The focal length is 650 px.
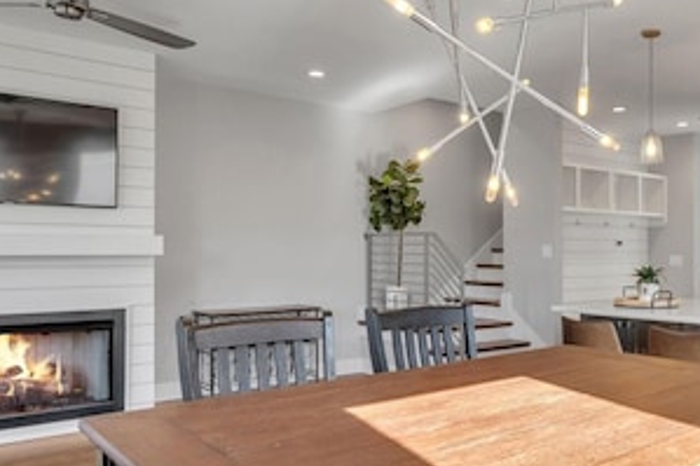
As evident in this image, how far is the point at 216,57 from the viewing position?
16.9ft

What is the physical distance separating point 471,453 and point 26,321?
4197 millimetres

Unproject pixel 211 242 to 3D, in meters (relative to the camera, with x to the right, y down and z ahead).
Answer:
(-1.11, 0.09, 6.06)

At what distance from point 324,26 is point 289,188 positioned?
235 cm

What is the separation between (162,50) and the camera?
5.04 metres

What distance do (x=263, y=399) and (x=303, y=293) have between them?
4.66m

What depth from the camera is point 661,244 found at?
6.80 meters

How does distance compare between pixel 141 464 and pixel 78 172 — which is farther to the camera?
pixel 78 172

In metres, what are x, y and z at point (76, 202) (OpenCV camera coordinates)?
(-1.73, -0.19, 4.87)

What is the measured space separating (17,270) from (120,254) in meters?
0.58

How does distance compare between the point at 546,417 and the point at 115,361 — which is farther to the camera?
the point at 115,361

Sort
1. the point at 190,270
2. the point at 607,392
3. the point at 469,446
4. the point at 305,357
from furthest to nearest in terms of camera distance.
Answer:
the point at 190,270, the point at 305,357, the point at 607,392, the point at 469,446

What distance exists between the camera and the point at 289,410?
5.34 ft

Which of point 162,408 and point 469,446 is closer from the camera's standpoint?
point 469,446

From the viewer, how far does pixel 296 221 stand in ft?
21.1

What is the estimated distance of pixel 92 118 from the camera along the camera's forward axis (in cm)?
491

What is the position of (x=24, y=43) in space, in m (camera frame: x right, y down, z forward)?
(-1.98, -1.20, 4.79)

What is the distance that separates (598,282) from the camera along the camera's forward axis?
20.2ft

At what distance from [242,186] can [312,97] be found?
40.8 inches

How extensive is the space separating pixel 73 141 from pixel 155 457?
395cm

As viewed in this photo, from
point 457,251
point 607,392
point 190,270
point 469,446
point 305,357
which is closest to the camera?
point 469,446

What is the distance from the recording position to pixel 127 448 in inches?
54.5

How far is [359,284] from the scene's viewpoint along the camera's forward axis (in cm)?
674
